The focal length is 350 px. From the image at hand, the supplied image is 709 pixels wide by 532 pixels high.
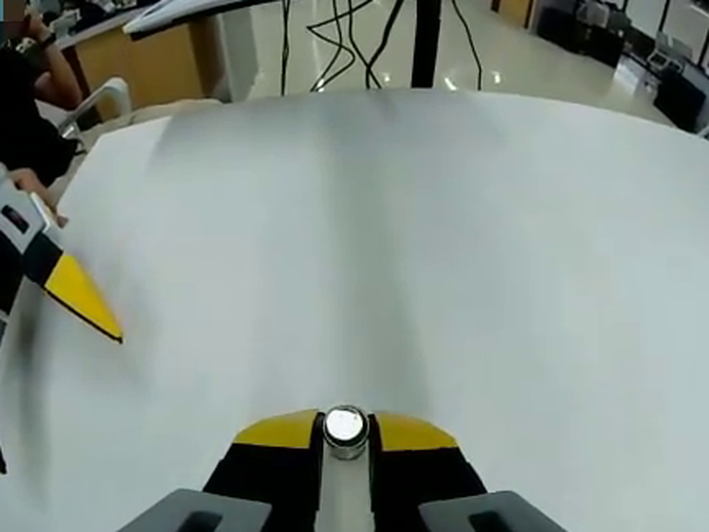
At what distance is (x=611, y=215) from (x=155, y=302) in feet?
1.19

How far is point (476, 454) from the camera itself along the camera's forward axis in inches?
5.62

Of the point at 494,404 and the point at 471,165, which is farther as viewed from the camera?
the point at 471,165

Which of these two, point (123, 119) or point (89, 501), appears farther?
point (123, 119)

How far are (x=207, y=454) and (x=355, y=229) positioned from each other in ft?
0.53

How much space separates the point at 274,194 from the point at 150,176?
12.7 cm

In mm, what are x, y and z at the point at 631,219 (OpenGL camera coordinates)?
(256, 42, -243)

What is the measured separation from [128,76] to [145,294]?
6.571ft

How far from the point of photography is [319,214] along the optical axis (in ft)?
0.77

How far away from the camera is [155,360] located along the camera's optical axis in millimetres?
167

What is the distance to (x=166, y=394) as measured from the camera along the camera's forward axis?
0.16 m

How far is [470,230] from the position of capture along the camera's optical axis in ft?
0.74

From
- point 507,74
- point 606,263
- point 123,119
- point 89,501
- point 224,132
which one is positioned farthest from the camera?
point 507,74

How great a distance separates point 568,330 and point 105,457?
0.907ft

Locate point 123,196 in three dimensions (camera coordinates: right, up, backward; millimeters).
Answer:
(-199, 60, -249)

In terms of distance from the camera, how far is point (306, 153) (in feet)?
0.91

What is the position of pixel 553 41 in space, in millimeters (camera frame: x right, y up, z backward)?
(2699, 2957, -3343)

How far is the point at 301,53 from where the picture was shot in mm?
2477

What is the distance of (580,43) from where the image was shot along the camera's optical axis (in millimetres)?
3169

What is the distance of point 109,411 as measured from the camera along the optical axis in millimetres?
146

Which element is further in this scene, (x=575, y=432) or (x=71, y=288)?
(x=575, y=432)

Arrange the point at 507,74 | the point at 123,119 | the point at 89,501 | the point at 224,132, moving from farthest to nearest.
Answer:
1. the point at 507,74
2. the point at 123,119
3. the point at 224,132
4. the point at 89,501

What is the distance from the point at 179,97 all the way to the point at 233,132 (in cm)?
177.8
